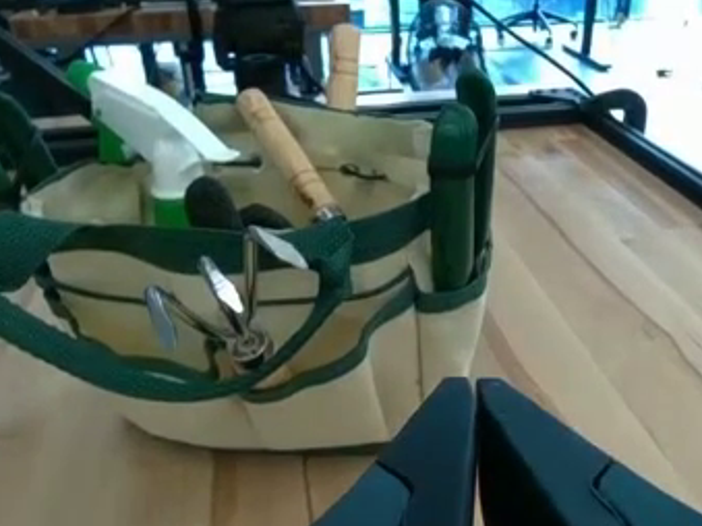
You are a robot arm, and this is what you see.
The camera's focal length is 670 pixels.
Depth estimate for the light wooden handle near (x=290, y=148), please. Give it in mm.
342 millimetres.
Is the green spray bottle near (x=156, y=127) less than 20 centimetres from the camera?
no
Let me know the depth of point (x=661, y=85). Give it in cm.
Maybe 380.1 centimetres.
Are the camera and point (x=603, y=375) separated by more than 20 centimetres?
yes
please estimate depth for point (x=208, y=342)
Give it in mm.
The camera is 256 millimetres from point (x=208, y=342).
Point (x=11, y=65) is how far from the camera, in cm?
67.6 centimetres from the camera.
